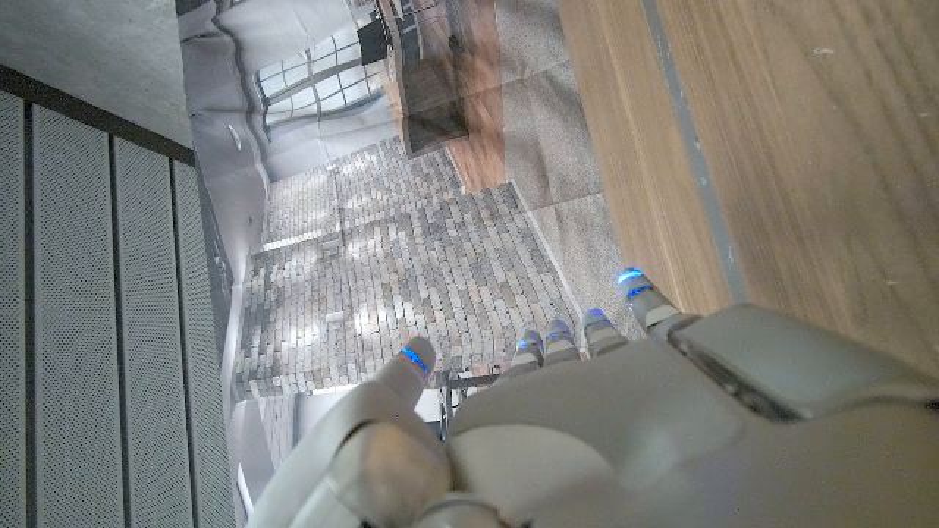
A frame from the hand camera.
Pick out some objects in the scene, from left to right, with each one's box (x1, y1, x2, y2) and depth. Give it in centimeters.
- gray perforated panel: [114, 139, 192, 528], 117.3 cm
- gray perforated panel: [175, 163, 235, 527], 128.4 cm

